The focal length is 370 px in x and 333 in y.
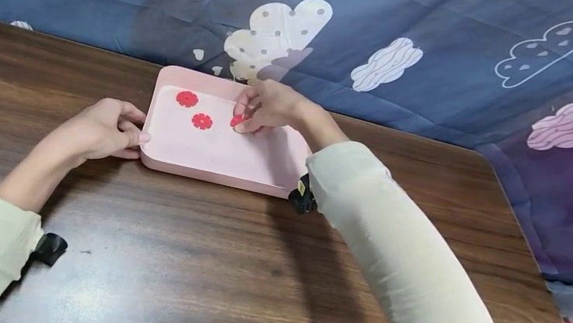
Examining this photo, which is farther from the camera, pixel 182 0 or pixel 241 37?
pixel 241 37

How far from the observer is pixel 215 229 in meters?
0.463

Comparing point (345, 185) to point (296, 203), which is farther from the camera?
point (296, 203)

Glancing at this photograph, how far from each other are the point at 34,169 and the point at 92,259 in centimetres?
14.5

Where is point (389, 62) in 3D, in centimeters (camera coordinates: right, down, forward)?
(15.5, -17.0, 60.4)

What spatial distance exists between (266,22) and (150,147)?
26.0 cm

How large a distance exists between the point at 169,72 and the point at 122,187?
21.7cm

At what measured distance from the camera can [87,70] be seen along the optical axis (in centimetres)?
50.1

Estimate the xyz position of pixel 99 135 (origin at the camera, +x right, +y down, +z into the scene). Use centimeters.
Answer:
(-18.6, -2.7, 34.2)

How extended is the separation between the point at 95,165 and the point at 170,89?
181 mm

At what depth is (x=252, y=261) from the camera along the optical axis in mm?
467

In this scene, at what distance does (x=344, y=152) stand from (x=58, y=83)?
0.400 metres

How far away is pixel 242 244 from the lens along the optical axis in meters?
0.474

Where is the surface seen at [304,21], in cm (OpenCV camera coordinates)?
(2.6, -21.7, 51.5)

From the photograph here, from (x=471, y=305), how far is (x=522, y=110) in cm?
51.3

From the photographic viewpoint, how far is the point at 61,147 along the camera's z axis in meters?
0.308

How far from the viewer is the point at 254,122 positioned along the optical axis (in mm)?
532

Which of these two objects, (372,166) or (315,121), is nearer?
(372,166)

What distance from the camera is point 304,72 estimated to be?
60.2 cm

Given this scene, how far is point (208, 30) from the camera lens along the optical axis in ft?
1.769

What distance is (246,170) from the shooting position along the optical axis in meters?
0.530
